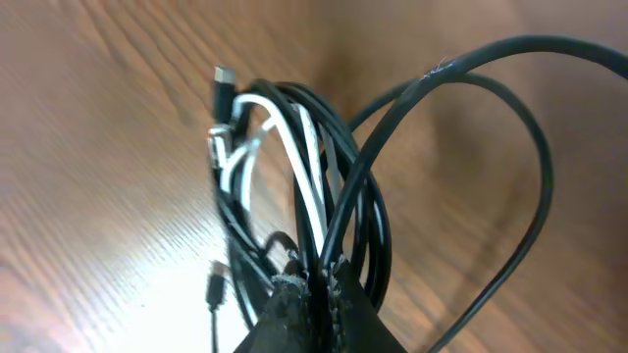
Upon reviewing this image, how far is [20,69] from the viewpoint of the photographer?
11.31 inches

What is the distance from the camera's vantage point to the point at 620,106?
21.7 cm

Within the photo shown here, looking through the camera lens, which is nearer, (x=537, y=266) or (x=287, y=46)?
(x=537, y=266)

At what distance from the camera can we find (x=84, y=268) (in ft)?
0.830

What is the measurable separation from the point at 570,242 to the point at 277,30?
0.862 feet

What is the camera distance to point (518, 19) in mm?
234

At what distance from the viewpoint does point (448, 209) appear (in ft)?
0.731

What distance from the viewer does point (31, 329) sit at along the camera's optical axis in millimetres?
252

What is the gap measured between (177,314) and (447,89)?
26.2 centimetres

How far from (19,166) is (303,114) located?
0.296 m

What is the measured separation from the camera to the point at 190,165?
0.253m

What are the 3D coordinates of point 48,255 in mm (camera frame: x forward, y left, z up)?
(259, 215, -66)

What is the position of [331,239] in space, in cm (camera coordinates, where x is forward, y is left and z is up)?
(8.9, -0.6, -1.8)

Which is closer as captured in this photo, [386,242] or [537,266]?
[386,242]

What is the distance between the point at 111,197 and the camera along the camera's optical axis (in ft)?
0.847

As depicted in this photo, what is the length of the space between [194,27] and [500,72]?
0.246m

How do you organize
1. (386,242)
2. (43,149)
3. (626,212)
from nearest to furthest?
(386,242), (626,212), (43,149)

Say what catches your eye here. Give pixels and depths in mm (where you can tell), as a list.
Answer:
- smaller plug (213, 288): 237 mm
- cables (373, 216)
- black plug (221, 83)
- white cord (306, 181)
